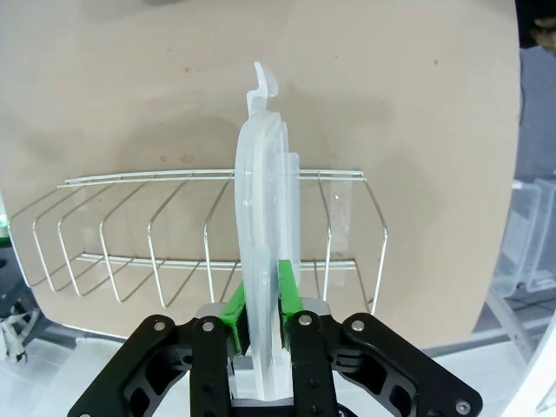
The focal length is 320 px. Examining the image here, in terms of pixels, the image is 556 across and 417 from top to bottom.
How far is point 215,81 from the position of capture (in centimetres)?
24.4

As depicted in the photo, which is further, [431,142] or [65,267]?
[65,267]

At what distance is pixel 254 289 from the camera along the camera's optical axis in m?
0.122

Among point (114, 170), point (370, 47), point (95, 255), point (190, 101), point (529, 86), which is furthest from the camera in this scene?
point (529, 86)

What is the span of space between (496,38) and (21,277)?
7.734 feet

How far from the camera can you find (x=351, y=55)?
22.6 centimetres

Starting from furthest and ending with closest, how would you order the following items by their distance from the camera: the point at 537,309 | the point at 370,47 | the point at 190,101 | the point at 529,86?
1. the point at 537,309
2. the point at 529,86
3. the point at 190,101
4. the point at 370,47

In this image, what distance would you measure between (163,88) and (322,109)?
0.139m

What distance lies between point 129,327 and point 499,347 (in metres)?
2.005

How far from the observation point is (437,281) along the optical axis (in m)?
0.283

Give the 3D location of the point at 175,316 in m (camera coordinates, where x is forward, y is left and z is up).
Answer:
(0.323, 0.117, -0.114)

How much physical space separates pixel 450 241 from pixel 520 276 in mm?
1452

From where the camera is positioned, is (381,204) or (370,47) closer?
(370,47)

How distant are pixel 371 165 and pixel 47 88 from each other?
340 millimetres

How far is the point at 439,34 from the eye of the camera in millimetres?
210

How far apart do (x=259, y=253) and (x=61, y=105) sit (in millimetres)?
291

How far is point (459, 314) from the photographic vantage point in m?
0.294

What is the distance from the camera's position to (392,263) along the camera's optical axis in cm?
27.7

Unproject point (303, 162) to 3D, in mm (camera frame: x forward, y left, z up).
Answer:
(258, -18, 43)

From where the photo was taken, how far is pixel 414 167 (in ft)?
0.815

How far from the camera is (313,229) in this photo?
0.900 feet

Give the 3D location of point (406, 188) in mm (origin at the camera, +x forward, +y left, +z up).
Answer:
(255, -106, 22)

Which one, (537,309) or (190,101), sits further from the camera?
(537,309)
